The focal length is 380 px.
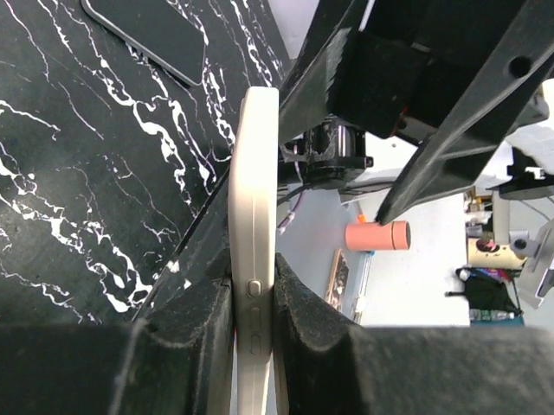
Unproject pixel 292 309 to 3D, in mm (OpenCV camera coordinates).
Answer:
(3, 23, 86)

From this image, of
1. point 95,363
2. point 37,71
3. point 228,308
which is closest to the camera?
point 95,363

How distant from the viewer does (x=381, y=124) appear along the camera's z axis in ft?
0.708

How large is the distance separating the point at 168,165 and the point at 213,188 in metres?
0.077

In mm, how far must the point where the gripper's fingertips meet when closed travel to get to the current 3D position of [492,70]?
121

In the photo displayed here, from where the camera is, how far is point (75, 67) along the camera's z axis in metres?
0.293

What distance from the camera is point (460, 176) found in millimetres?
195

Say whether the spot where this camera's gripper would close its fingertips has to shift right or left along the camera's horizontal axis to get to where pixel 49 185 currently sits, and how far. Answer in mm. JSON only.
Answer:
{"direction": "left", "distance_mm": 157}

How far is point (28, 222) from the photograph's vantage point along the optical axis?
25.1cm

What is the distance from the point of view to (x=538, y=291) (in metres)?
0.678

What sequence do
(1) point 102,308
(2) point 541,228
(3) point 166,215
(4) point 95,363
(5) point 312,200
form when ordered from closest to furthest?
(4) point 95,363 < (1) point 102,308 < (3) point 166,215 < (5) point 312,200 < (2) point 541,228

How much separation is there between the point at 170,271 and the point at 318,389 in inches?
13.61

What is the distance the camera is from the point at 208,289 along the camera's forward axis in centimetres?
9.9

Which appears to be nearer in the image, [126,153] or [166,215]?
[126,153]

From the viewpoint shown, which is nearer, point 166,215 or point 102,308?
point 102,308

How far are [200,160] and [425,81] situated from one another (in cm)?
27.8

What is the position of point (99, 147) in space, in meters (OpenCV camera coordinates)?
(-0.149, -0.051, 0.307)

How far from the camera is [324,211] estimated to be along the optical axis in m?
0.759

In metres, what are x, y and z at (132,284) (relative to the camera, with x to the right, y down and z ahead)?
(-0.129, 0.069, 0.326)

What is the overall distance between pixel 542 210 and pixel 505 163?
47.3 cm

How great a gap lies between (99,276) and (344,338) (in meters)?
0.306

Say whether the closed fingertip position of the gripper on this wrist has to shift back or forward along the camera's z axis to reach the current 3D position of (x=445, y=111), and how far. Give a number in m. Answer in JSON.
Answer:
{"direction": "forward", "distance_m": 0.056}

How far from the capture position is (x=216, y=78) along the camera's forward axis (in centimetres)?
46.8

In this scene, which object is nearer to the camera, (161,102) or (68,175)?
(68,175)

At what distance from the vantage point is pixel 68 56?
0.946ft

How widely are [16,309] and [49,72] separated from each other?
0.574ft

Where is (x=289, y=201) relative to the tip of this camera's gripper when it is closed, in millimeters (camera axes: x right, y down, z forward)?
(30, -30, 471)
